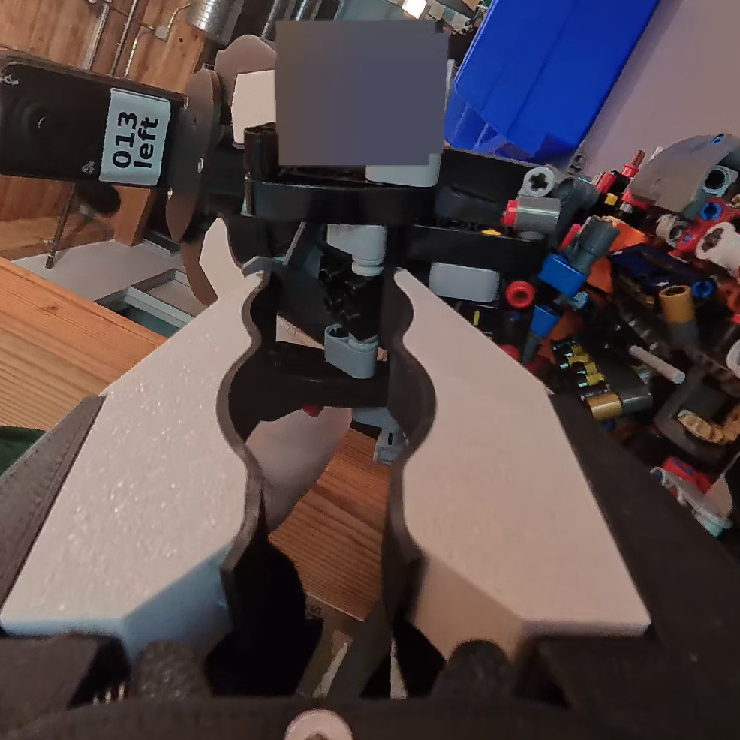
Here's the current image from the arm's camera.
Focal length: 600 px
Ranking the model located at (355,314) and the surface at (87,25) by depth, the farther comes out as the surface at (87,25).
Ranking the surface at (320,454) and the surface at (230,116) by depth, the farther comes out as the surface at (320,454).
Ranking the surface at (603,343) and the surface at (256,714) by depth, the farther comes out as the surface at (603,343).
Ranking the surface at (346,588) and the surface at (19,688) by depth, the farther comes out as the surface at (346,588).
